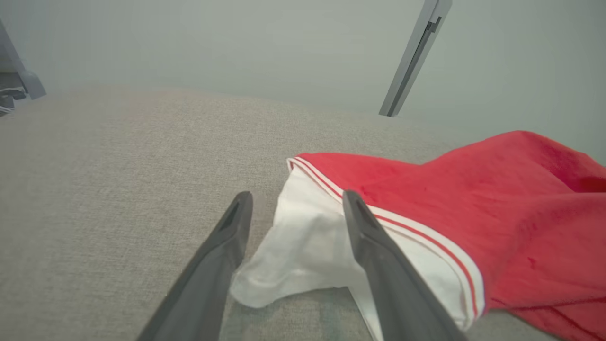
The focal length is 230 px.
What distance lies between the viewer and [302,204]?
10.8 centimetres

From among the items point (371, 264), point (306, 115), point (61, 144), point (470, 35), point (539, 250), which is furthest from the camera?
point (470, 35)

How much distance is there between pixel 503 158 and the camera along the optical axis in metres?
0.200

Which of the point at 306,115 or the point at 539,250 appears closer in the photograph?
the point at 539,250

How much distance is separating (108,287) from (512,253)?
0.243m

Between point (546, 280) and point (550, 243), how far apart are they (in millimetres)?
29

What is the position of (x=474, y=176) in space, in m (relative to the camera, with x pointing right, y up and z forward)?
(0.132, 0.003, 0.177)

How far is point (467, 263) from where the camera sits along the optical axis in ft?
0.400

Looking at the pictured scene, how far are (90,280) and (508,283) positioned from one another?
0.822 feet

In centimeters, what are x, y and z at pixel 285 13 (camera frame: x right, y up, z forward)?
(-4.1, 37.9, 51.8)

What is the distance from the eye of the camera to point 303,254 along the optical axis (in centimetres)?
11.3

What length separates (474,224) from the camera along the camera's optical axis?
0.466 feet

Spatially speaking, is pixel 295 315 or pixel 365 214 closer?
pixel 365 214

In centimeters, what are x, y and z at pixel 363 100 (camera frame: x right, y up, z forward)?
(17.3, 23.2, 66.9)

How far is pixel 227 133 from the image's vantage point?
259 millimetres

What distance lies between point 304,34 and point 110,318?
2.008 ft

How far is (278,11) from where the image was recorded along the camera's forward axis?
20.28 inches

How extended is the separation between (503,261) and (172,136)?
29.3 centimetres

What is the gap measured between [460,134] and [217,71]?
0.567m

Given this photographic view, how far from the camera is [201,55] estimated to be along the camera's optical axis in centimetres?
56.7

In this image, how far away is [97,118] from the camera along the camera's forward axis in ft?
0.816

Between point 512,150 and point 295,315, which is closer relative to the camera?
point 295,315

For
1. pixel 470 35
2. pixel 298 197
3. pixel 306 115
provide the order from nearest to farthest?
pixel 298 197
pixel 306 115
pixel 470 35
